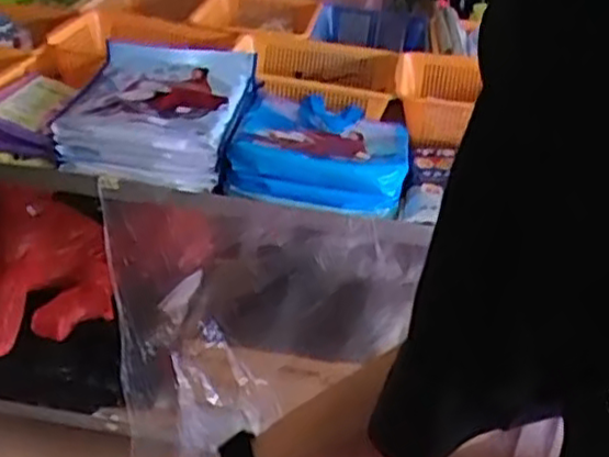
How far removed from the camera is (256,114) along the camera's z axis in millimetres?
1344

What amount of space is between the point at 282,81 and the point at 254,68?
0.236 feet

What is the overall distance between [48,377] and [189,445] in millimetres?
308

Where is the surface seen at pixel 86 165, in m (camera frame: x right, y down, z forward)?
(-0.352, -0.102, 1.232)

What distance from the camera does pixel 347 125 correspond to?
1.39m

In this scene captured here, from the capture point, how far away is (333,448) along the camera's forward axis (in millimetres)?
453

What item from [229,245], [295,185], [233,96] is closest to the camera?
[295,185]

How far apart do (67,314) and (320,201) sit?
61.4cm

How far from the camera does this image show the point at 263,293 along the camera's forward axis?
130.1cm

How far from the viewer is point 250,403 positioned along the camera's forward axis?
1415 millimetres

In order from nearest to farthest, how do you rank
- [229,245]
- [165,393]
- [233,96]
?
[233,96], [165,393], [229,245]

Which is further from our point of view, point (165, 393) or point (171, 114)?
point (165, 393)

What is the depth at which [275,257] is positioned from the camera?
1.29 metres

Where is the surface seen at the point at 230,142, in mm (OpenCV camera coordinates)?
(-121, -142, 1258)

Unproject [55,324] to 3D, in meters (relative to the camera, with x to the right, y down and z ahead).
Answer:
(-0.490, 0.189, 1.505)

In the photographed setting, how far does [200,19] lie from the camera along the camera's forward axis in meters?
1.63

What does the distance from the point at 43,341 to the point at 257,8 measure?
94.7 cm

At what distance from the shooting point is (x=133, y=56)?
136.3cm

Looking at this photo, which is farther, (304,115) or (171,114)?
(304,115)

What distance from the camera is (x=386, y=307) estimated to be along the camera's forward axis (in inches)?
58.48

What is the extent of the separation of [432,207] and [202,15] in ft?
2.37

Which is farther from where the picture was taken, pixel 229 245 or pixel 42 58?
pixel 229 245

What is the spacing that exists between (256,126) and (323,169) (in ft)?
0.52
